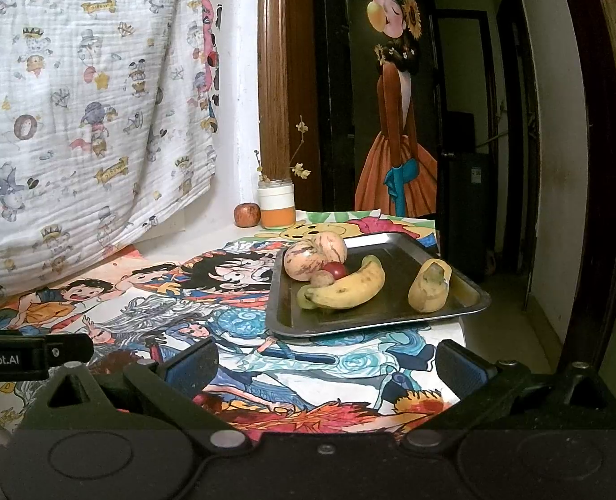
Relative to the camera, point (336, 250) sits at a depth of 43.7 cm.
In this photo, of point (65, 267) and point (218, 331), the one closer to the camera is point (218, 331).
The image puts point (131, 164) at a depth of 49.4 cm.
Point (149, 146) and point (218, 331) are 43.6 cm apart.
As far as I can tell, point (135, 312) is 32.7 cm from the camera.
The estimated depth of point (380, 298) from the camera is 33.8 cm.
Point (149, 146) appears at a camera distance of 55.5 cm.
